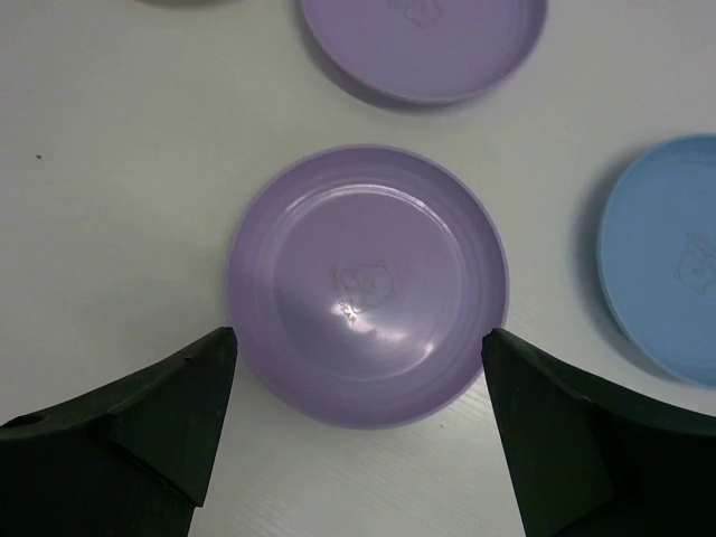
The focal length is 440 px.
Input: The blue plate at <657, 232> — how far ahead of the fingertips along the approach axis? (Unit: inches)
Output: 6.8in
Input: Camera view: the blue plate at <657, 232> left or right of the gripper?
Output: right
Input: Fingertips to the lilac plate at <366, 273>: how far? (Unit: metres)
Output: 0.182m
